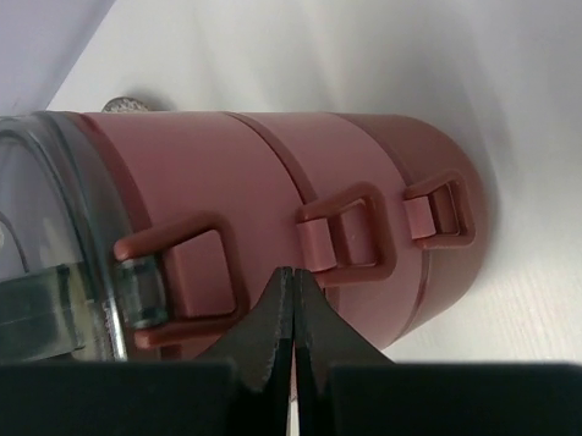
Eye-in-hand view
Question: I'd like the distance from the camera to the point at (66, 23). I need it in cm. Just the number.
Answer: 65.6

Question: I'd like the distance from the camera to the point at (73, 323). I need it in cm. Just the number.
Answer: 14.2

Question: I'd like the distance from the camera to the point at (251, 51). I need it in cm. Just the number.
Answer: 43.5

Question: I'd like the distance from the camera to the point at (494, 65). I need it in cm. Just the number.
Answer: 28.2

